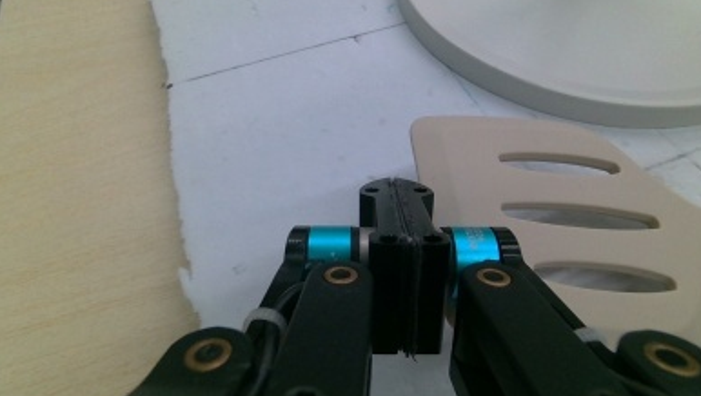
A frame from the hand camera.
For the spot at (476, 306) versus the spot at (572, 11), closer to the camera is the spot at (476, 306).
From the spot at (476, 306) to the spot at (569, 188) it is 0.094m.
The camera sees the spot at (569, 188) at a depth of 0.138m.
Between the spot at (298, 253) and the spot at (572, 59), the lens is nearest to the spot at (298, 253).
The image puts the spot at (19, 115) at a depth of 0.209m.
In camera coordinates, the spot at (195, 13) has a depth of 0.228m.
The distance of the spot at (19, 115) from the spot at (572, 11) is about 0.296m.
